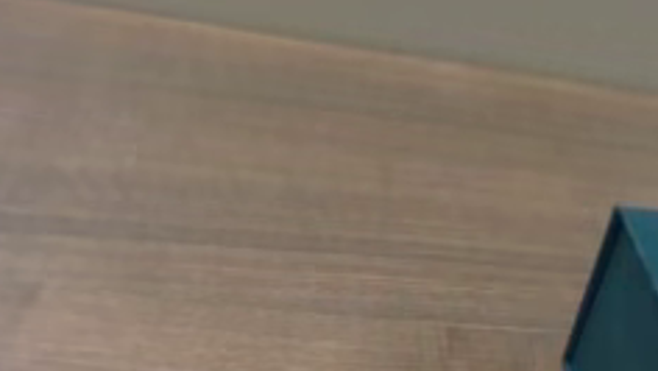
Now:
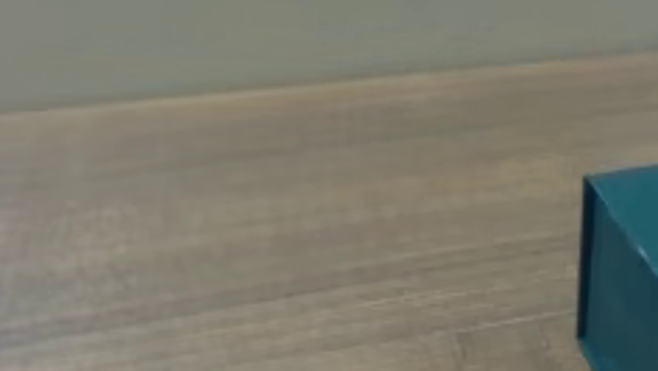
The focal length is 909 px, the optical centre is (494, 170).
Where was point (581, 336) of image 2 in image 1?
[567, 359]
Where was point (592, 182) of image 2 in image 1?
[622, 214]
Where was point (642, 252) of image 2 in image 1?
out of view
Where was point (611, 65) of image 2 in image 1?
[638, 102]
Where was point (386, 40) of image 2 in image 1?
[427, 22]
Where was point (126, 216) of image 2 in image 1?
[140, 130]
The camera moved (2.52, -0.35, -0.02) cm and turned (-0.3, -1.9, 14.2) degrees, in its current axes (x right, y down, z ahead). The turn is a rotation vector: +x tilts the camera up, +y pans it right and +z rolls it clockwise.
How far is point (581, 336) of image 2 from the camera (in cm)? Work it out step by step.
Same point in image 1: (567, 359)
Lens distortion: small
With the camera's turn undone = (567, 359) rotated by (0.3, 1.9, -14.2) degrees = (641, 327)
Disparity in x = 641 - 581 = 60 px
Pixels from centre = 641 - 494 = 147 px
Depth = (focal length * move right - pixels from centre * move ahead) / disparity = (909 * 2.52 - 147 * (-0.02)) / 60 = (2290.68 - (-2.94)) / 60 = 2293.62 / 60 = 38.2 cm
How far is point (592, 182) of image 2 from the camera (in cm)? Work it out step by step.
Same point in image 1: (622, 214)
Lens distortion: small
With the camera's turn undone = (622, 214) rotated by (0.3, 1.9, -14.2) degrees = (659, 173)
Disparity in x = 659 - 592 = 67 px
Pixels from centre = 659 - 494 = 165 px
Depth = (focal length * move right - pixels from centre * move ahead) / disparity = (909 * 2.52 - 165 * (-0.02)) / 67 = (2290.68 - (-3.3)) / 67 = 2293.98 / 67 = 34.2 cm
